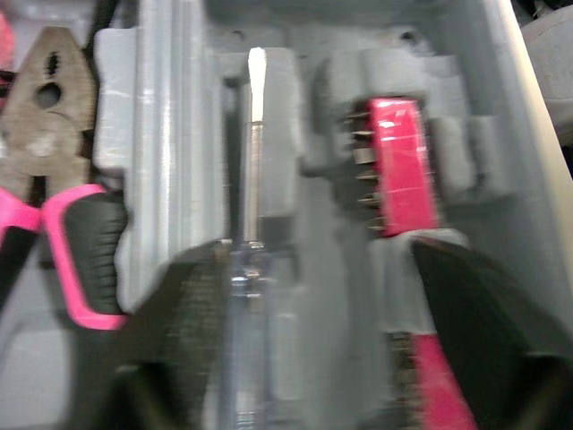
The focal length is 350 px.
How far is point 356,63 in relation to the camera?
0.394ft

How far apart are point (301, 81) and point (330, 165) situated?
35 mm

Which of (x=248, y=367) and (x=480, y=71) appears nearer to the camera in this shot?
(x=248, y=367)

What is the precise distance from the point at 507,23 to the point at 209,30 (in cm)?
10.9

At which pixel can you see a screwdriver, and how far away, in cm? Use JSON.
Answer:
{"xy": [254, 207], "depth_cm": 10.9}

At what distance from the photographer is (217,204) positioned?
10.7 centimetres

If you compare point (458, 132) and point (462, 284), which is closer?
point (462, 284)

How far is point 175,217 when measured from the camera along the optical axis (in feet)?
0.339

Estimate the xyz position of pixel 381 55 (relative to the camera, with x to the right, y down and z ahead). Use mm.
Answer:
(33, -56, 121)

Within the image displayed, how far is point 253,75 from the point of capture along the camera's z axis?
117 mm

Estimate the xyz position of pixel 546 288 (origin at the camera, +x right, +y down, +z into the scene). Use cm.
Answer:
(7.8, 2.1, 10.4)

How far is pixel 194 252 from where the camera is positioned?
0.097m

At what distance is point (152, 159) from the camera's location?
0.106m

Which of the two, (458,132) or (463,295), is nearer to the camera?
(463,295)

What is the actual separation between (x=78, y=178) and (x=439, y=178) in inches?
4.45

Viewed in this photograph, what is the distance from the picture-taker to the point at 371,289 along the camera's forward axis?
0.107m

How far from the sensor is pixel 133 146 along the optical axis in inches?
4.24

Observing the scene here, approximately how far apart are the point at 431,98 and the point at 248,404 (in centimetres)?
11.7
